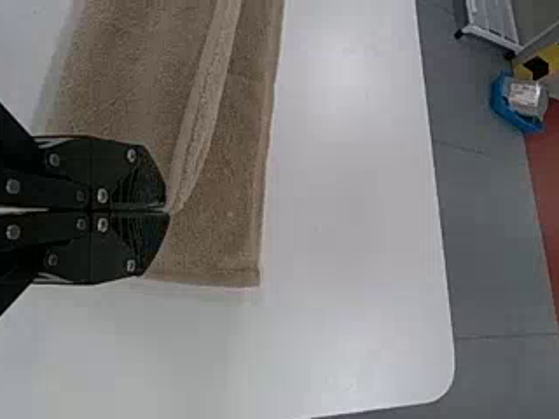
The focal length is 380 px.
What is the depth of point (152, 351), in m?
0.268
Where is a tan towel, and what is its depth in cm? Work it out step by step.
Pixel: (168, 88)
Opposite edges: (49, 125), (267, 144)
Apparent size = √((267 - 49)² + (144 - 125)²) = 219 px
Actual size ≈ 16.8 cm
Distance from the camera = focal length · actual size / apparent size = 380 · 16.8 / 219 = 29.2 cm
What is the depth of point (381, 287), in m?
0.366
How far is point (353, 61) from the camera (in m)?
0.424
